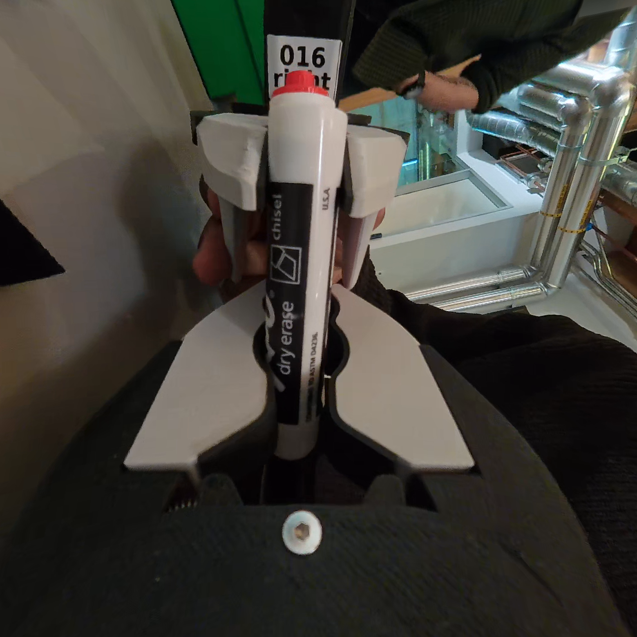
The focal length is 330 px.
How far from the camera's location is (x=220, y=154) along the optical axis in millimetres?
84

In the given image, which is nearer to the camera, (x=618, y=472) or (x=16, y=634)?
(x=16, y=634)

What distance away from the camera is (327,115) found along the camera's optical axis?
0.232 ft

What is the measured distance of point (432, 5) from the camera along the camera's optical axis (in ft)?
2.066

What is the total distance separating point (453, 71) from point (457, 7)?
7.66 inches

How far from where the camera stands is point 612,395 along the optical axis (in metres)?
0.291

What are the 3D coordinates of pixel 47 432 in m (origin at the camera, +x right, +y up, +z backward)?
(-0.079, -0.033, -0.093)

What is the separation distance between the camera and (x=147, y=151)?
17.6 cm

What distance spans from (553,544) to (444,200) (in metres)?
4.034

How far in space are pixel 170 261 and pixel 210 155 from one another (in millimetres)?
106

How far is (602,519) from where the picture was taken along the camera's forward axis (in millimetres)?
238

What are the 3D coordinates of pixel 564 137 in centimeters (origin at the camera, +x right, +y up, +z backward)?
(169.9, 127.0, -231.9)

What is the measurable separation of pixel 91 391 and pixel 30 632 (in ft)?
0.275

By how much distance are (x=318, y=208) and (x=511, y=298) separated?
3404 mm

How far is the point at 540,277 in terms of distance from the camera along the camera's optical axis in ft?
10.021

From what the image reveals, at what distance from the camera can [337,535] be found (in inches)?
2.01

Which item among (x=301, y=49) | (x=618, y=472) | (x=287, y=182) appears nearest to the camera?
(x=287, y=182)

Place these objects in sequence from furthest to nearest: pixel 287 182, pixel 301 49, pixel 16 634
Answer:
1. pixel 301 49
2. pixel 287 182
3. pixel 16 634

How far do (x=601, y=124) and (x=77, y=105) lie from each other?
2.862 metres

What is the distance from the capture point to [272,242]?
0.081m

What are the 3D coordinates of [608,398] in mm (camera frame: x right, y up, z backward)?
(244, -67, -291)

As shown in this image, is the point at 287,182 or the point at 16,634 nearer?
the point at 16,634

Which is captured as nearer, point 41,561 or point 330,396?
point 41,561
